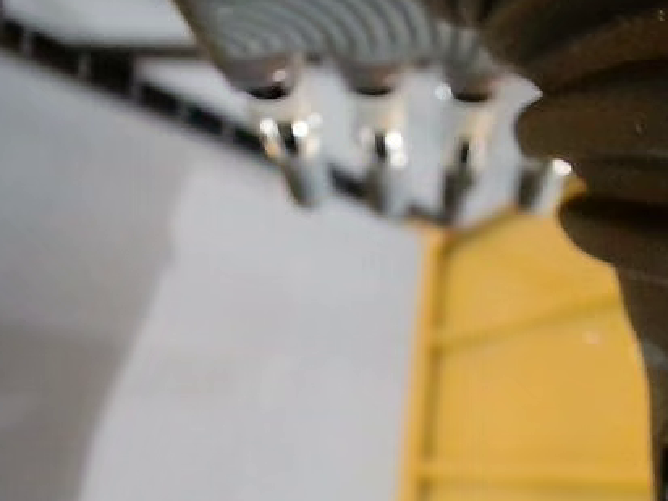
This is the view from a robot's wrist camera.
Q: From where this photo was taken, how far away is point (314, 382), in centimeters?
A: Its depth is about 78.9 cm.
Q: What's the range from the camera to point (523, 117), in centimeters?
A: 6.9 cm.
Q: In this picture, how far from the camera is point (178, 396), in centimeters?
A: 70.7 cm.
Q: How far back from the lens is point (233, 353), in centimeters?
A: Looks like 75.4 cm.
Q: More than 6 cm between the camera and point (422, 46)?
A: Yes
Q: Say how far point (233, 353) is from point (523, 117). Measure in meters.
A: My estimate is 0.729 m.
